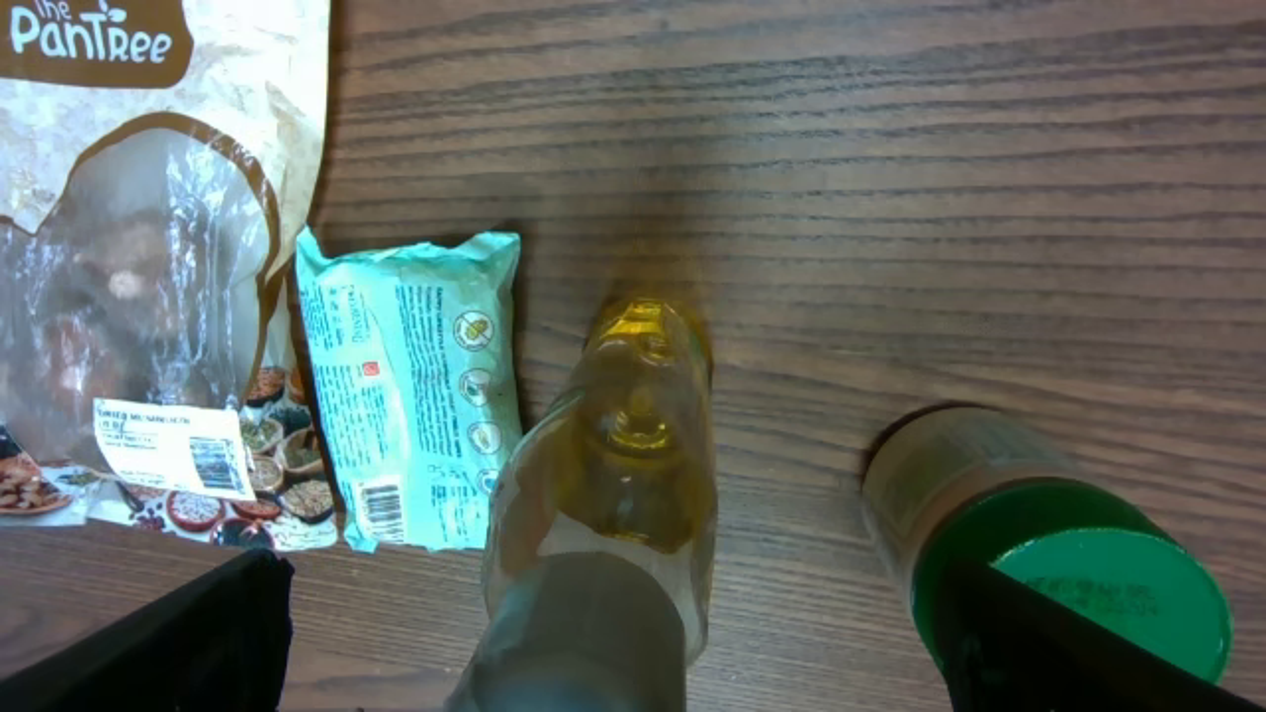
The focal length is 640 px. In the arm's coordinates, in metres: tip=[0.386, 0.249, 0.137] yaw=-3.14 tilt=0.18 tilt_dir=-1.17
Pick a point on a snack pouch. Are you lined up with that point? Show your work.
Snack pouch: pixel (410, 305)
Going straight down, the gripper lands at: (625, 588)
Error right in the picture ≈ -0.078 m
Error up in the picture ≈ 0.019 m
Picture right, in the arm's axes = (cos(yaw), sin(yaw)) = (cos(-3.14), sin(-3.14)) = (-1.000, -0.002)
Picture up, in the arm's axes = (-sin(yaw), cos(yaw)) = (0.002, -1.000)
Move = error right × picture right + error up × picture up = -0.078 × (-1.000, -0.002) + 0.019 × (0.002, -1.000) = (0.078, -0.019) m
Goal = tip + move = (0.386, 0.249) + (0.078, -0.019) = (0.464, 0.230) m
Distance to move = √(0.078² + (-0.019)²) = 0.080 m
Lined up (within 0.02 m)? 0.080 ≥ 0.02, so no
